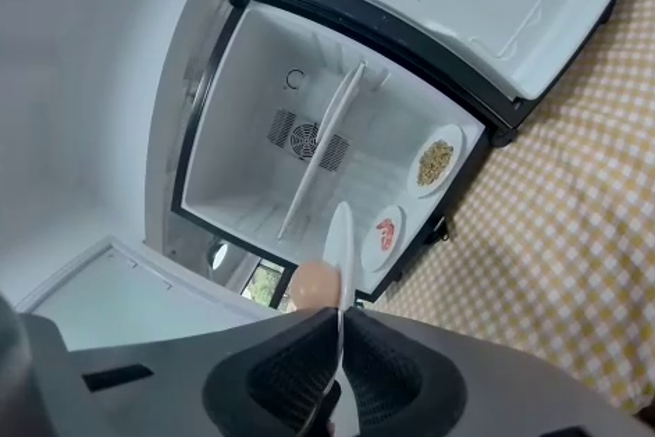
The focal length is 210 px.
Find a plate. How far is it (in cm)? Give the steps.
Location: (384, 235)
Edge pixels: (364, 267), (400, 209)
Apparent span = √((400 - 364)² + (267 - 209)²) = 68 px
True span ≈ 15.2 cm
Depth = focal length × true span / apparent span = 210 × 15.2 / 68 = 46.9 cm
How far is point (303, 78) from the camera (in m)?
0.44
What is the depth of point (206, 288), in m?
1.32
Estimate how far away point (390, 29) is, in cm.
20.2
